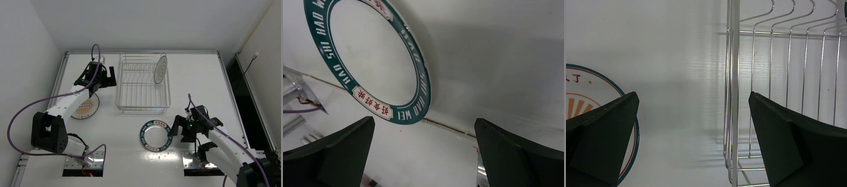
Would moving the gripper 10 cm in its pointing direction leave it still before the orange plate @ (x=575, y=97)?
no

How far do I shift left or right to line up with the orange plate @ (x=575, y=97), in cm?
17.0 cm left

